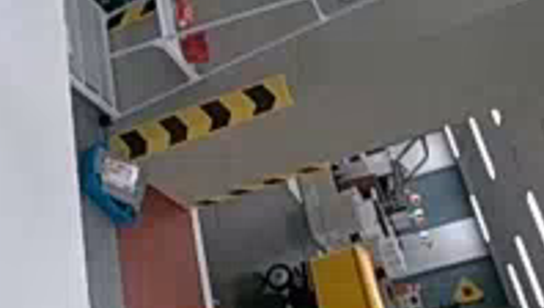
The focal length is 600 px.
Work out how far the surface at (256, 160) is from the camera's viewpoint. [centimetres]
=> Its depth is about 281.8 centimetres.
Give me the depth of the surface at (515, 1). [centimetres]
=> It's roughly 216.5 centimetres from the lens.
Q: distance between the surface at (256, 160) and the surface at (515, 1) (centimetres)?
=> Approximately 124.7 centimetres.
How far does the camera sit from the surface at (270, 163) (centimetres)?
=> Roughly 286.6 centimetres from the viewpoint.
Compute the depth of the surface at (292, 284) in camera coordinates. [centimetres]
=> 422.9 centimetres from the camera.
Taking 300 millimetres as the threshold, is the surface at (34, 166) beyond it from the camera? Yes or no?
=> Yes
